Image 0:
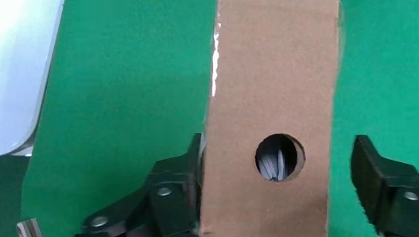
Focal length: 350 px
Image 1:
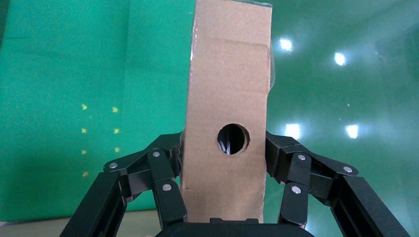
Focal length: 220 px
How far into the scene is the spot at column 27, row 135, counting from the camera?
Approx. 48 centimeters.
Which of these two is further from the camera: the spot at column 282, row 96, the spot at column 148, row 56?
The spot at column 282, row 96.
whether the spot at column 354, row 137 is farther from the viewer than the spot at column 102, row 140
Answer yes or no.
Yes.
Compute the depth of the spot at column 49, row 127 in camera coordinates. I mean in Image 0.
Approx. 41 centimeters.
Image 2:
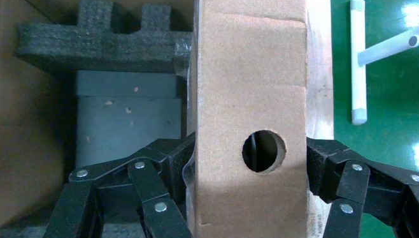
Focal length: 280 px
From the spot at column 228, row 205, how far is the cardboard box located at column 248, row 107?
Approx. 4 centimeters.
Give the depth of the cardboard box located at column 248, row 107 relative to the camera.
Approx. 12 centimeters.
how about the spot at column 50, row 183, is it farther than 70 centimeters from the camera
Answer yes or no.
No.
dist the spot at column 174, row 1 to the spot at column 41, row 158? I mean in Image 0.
Approx. 22 centimeters.
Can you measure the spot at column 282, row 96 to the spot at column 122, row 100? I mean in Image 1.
Approx. 51 centimeters.
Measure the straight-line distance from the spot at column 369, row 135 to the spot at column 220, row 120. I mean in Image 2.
Approx. 124 centimeters.
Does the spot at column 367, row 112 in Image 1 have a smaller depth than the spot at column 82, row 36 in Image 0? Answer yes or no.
No.
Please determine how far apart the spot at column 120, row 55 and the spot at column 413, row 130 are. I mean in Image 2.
Approx. 131 centimeters.
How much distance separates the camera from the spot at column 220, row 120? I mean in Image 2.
Approx. 12 centimeters.
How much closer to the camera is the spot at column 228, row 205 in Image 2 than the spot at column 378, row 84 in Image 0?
26 centimeters.
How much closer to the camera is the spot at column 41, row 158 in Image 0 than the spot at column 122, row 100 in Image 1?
17 centimeters.
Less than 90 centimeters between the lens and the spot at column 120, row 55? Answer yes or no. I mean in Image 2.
Yes.
